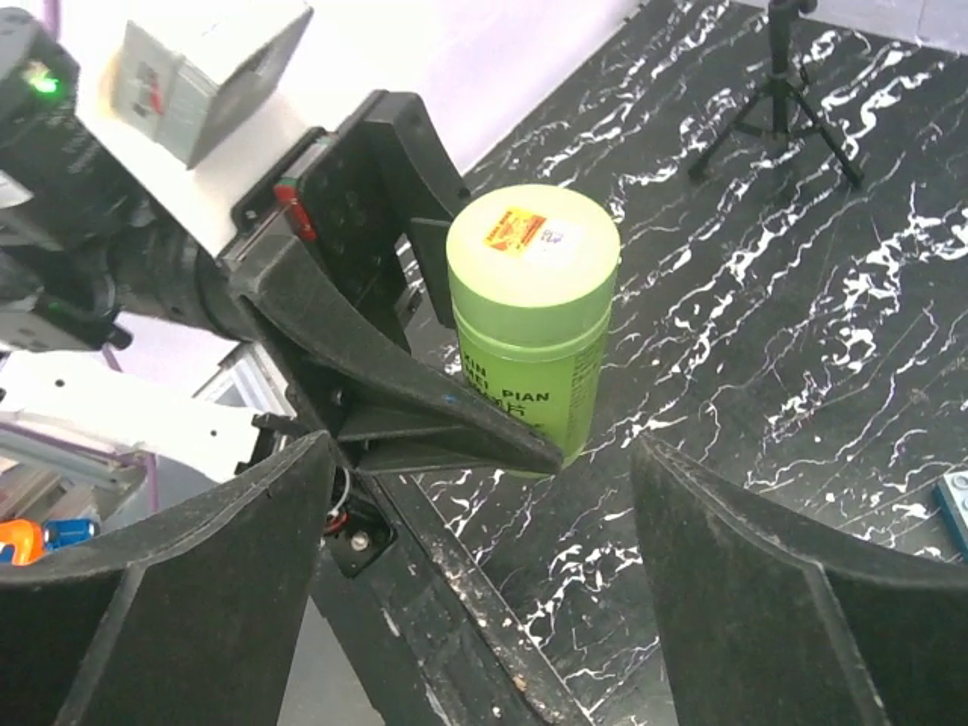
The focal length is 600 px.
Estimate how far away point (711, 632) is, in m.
0.10
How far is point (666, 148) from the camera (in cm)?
69.6
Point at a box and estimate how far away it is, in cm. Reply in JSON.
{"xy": [200, 64], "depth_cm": 12.6}
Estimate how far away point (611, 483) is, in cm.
54.0
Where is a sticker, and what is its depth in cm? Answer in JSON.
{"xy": [15, 195], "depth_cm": 18.6}
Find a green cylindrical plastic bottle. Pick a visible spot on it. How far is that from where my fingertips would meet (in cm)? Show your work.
Where the fingertips would meet: at (478, 448), depth ≈ 14.9 cm
Green cylindrical plastic bottle: at (533, 248), depth ≈ 16.5 cm
Forward = object depth − fingertip depth = 16.5 − 14.9 = 1.6 cm
Right of the fingertips ≈ 1.5 cm
Down from the fingertips ≈ -5.3 cm
Straight-line distance = √(forward² + right² + down²) = √(1.6² + 1.5² + (-5.3)²) = 5.7 cm
